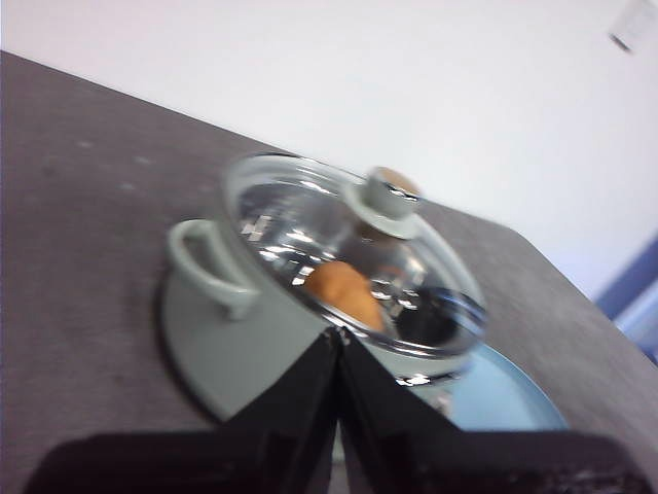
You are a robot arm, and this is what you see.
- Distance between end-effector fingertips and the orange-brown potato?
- 24.9cm
